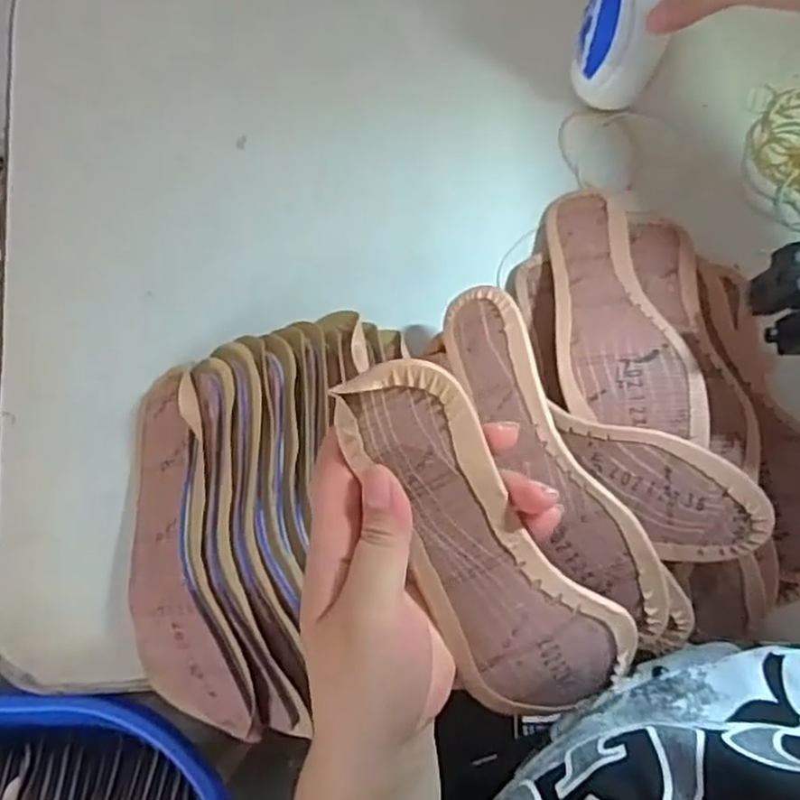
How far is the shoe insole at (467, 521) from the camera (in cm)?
31.0
